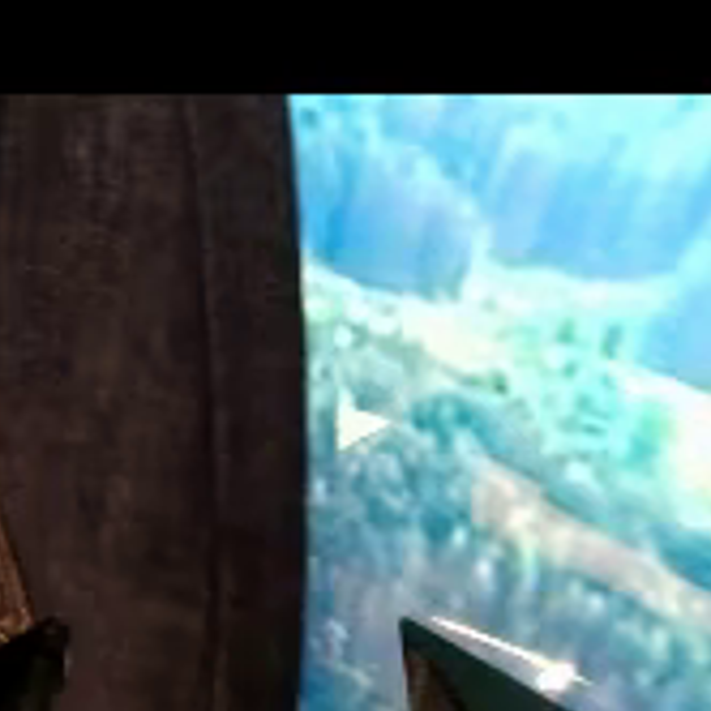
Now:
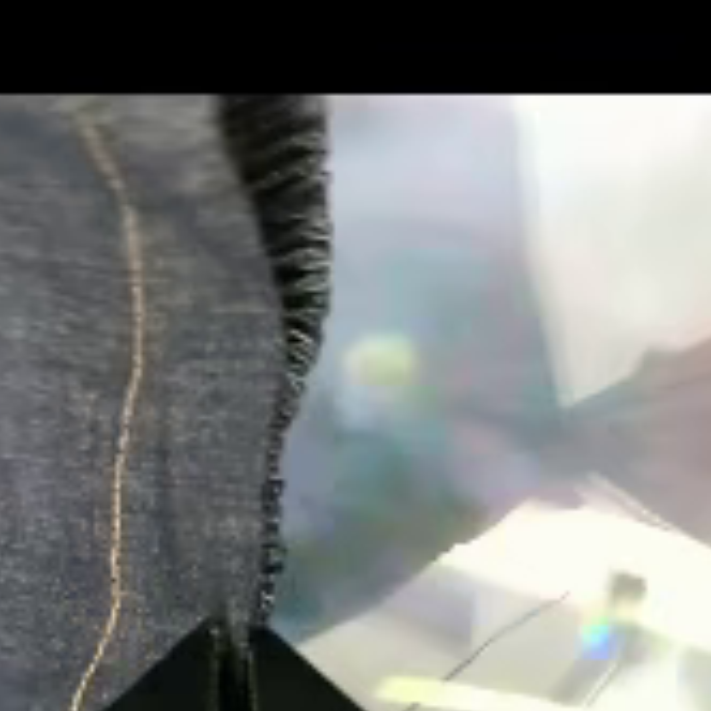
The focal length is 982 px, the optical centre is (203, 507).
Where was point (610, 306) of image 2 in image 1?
out of view
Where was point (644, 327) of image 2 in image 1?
out of view
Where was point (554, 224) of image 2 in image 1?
out of view
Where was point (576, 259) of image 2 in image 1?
out of view
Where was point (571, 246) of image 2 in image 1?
out of view
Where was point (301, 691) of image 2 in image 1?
on the gripper
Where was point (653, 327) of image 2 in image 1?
out of view
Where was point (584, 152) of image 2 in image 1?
out of view
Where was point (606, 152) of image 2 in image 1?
out of view
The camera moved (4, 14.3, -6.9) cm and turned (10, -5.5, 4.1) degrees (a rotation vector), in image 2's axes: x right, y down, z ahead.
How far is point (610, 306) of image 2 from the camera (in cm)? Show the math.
Match in image 1: out of view, so can't triangulate
Depth ≈ 18.9 cm
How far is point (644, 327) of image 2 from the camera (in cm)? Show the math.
Match in image 1: out of view, so can't triangulate
Depth ≈ 18.6 cm
